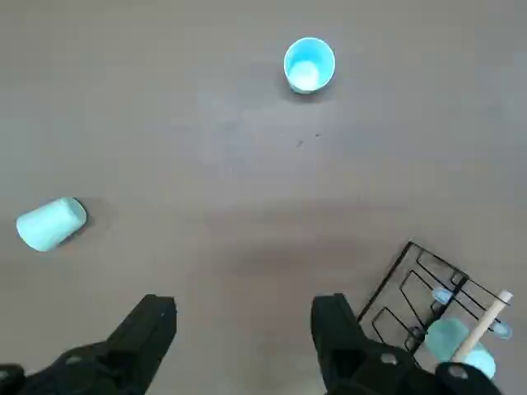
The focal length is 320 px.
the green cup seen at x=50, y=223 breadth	7.1 cm.
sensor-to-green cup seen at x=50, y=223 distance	53.4 cm.
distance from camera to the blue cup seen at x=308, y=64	53.5 cm.
